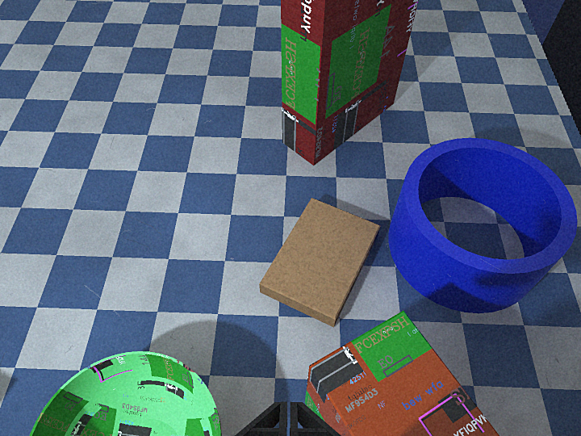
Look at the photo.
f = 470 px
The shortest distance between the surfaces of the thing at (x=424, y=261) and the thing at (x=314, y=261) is 0.7 cm.
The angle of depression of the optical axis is 55 deg.
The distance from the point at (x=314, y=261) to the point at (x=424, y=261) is 6.2 cm.
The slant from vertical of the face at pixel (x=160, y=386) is 39 deg.
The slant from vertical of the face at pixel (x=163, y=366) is 13 deg.
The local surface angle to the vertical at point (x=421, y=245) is 0 deg.
